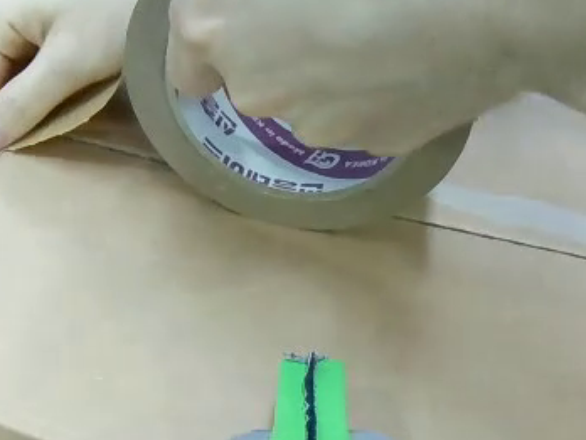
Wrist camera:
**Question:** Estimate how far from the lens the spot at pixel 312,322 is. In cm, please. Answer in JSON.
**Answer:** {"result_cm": 18.7}

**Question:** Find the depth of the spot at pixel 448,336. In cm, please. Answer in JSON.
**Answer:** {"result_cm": 18.6}

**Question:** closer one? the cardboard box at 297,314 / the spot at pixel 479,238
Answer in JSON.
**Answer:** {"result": "cardboard box at 297,314"}

